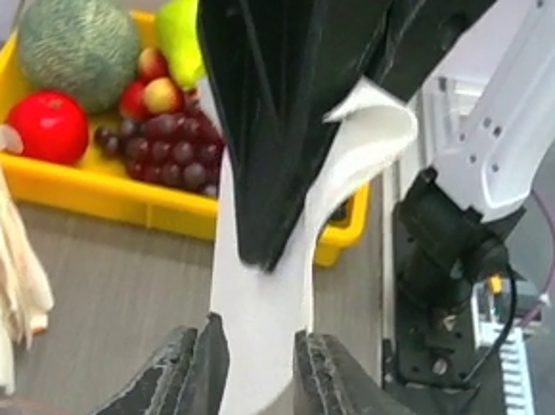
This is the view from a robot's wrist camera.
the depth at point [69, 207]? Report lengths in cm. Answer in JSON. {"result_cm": 68.6}
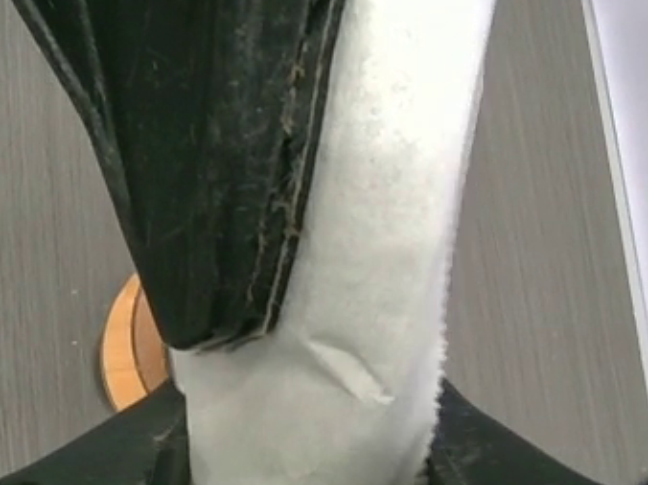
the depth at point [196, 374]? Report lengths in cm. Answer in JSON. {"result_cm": 9.4}
